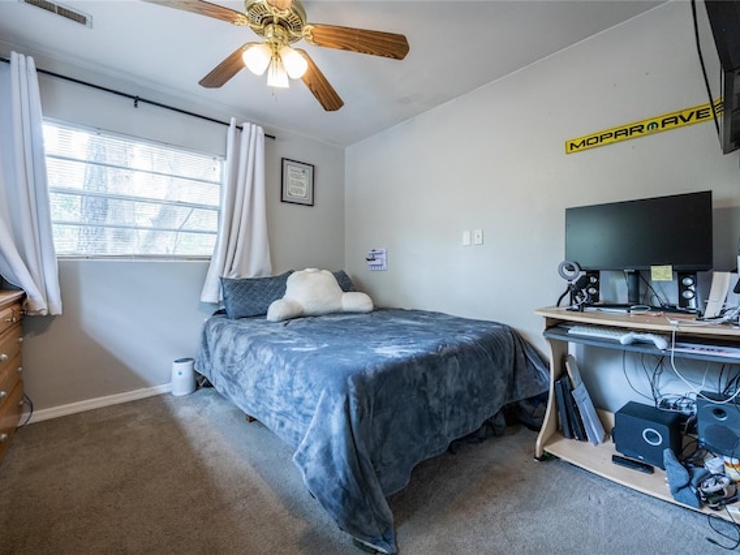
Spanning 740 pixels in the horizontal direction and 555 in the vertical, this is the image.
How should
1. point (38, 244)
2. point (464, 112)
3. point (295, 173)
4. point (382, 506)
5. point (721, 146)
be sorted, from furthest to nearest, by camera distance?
point (295, 173), point (464, 112), point (38, 244), point (721, 146), point (382, 506)

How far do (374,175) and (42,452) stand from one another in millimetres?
3203

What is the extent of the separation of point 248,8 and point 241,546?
225 cm

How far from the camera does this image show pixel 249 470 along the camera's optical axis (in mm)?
1712

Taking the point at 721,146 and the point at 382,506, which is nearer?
the point at 382,506

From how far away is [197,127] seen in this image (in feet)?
9.55

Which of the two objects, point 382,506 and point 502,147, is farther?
point 502,147

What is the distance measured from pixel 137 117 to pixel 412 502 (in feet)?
10.5

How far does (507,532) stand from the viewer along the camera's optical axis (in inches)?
50.3

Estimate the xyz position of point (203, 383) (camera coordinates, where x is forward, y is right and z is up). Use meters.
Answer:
(2.87, -1.39, -0.90)

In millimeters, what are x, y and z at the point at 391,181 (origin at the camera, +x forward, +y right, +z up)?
(3353, 225, 965)

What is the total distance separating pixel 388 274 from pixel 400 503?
2.18 meters

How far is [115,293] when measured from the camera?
2.57 m

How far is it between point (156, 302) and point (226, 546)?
2.06 metres

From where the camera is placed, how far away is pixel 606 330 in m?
1.59

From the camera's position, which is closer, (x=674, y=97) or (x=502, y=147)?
(x=674, y=97)

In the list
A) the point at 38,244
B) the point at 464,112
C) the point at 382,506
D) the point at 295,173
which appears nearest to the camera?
the point at 382,506

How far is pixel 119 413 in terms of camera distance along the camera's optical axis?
94.4 inches

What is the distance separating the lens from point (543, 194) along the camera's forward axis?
223 cm

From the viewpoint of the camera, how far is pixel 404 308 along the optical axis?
3237mm

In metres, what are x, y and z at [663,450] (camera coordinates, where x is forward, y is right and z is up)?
(1.49, 1.36, -0.80)

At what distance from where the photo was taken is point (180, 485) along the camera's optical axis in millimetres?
1600

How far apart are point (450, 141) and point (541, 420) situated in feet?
7.30
